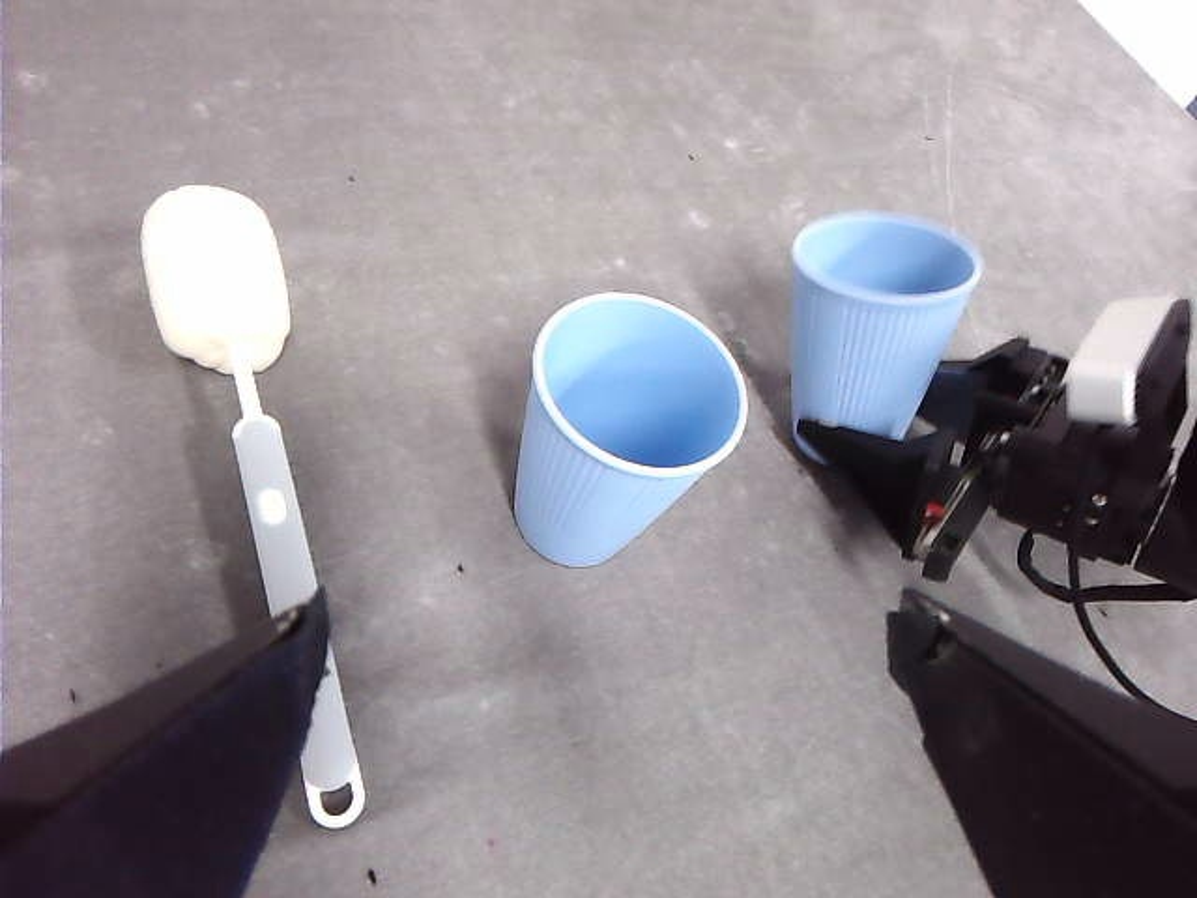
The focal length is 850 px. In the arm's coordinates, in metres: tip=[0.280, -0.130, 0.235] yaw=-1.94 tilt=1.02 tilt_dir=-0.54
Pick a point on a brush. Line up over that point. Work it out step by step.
Brush: pixel (264, 507)
Where the gripper would land: (445, 884)
Gap right in the image ≈ -0.090 m
Gap up in the image ≈ 0.126 m
Image right, in the arm's axes = (cos(yaw), sin(yaw)) = (cos(-1.94), sin(-1.94)) = (-0.361, -0.933)
Image up, in the arm's axes = (-sin(yaw), cos(yaw)) = (0.933, -0.361)
Move = gap right × image right + gap up × image up = -0.090 × (-0.361, -0.933) + 0.126 × (0.933, -0.361) = (0.150, 0.038) m
Target = tip + move = (0.280, -0.130) + (0.150, 0.038) = (0.430, -0.092) m
Length of the move = √(0.150² + 0.038²) = 0.155 m
Lined up before moving (within 0.02 m)? 0.155 ≥ 0.02, so no
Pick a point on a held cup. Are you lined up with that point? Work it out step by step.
Held cup: pixel (879, 309)
Where the gripper would land: (445, 884)
Gap right in the image ≈ 0.147 m
Gap up in the image ≈ 0.210 m
Image right, in the arm's axes = (cos(yaw), sin(yaw)) = (cos(-1.94), sin(-1.94)) = (-0.361, -0.933)
Image up, in the arm's axes = (-sin(yaw), cos(yaw)) = (0.933, -0.361)
Move = gap right × image right + gap up × image up = 0.147 × (-0.361, -0.933) + 0.210 × (0.933, -0.361) = (0.143, -0.213) m
Target = tip + move = (0.280, -0.130) + (0.143, -0.213) = (0.423, -0.343) m
Length of the move = √(0.143² + (-0.213)²) = 0.257 m
Lined up (within 0.02 m)? 0.257 ≥ 0.02, so no
